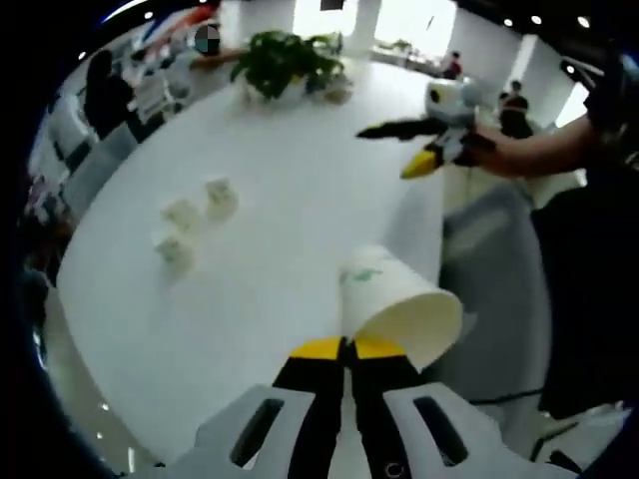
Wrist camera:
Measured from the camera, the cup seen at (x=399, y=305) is 0.097 m away.
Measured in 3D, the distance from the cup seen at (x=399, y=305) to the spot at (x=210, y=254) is 0.350 m.
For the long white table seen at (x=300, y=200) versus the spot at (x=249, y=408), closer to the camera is the spot at (x=249, y=408).
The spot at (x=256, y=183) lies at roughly 0.423 m from the camera.
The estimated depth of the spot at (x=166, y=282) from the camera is 0.289 m.
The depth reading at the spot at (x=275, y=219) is 0.378 m.
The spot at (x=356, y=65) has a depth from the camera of 1.154 m.
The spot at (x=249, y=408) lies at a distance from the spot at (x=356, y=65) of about 1.782 m.
